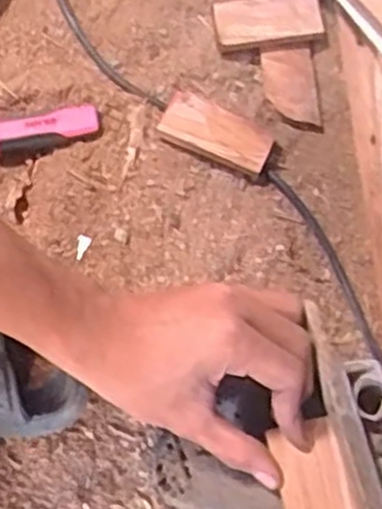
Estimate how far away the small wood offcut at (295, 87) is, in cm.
53.4
